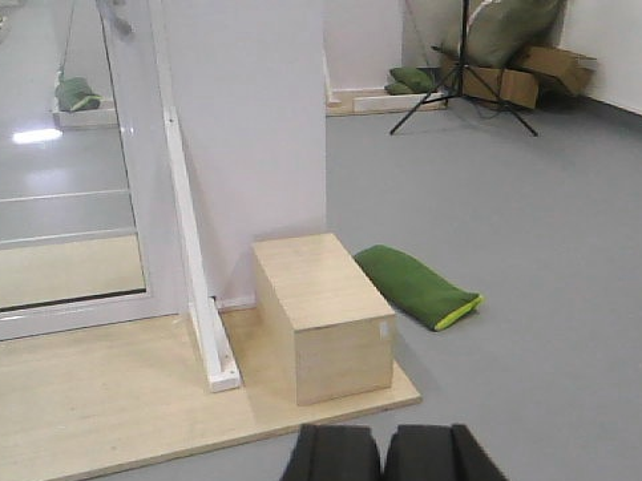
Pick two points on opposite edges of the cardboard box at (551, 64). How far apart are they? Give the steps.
Physical size ≈ 22.7 cm
Opposite edges: (546, 87), (555, 49)
Size in pixels = √((555 - 546)² + (87 - 49)²) = 39 px
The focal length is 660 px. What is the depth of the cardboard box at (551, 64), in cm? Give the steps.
Distance from the camera = focal length × physical size / size in pixels = 660 × 22.7 / 39 = 384.2 cm
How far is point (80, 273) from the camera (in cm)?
172.3
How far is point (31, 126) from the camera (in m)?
1.53
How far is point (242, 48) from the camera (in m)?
1.61
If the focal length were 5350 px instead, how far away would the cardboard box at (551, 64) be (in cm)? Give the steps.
Distance from the camera = focal length × physical size / size in pixels = 5350 × 22.7 / 39 = 3114.0 cm
